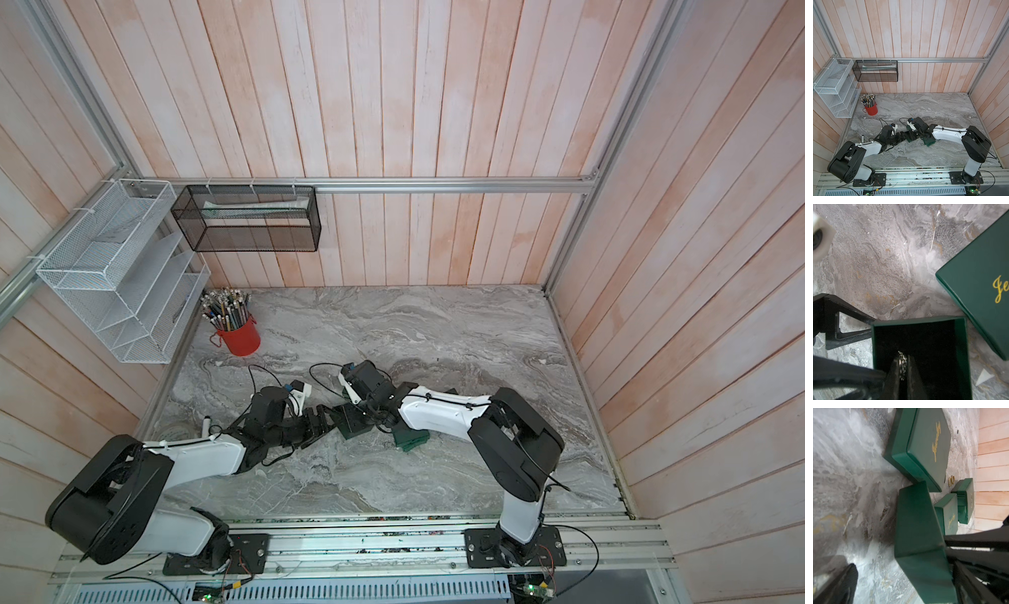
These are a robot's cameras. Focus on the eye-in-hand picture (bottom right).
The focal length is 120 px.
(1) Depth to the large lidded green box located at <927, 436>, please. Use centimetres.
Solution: Approximately 11.9 cm.
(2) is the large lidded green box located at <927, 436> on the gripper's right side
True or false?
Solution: True.
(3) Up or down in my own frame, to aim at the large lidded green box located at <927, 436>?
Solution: Up.
